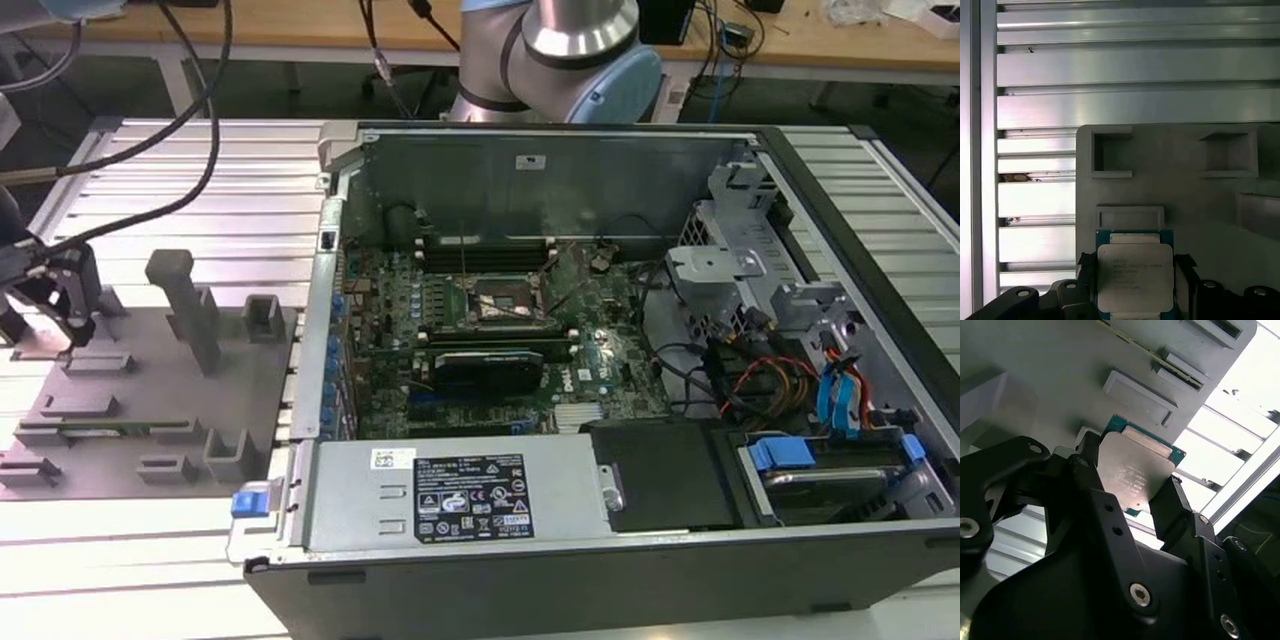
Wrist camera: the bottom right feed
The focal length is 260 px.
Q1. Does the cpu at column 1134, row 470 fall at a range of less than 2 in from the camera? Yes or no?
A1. no

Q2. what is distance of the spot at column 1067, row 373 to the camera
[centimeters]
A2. Roughly 19.4 cm from the viewpoint.

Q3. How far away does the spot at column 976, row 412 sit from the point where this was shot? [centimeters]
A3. Around 17.6 cm.

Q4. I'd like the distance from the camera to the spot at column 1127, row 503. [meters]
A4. It's 0.154 m away.

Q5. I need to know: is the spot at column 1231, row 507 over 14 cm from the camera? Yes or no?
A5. yes

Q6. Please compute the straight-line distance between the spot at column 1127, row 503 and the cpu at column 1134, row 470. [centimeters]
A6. The distance is about 2.3 cm.

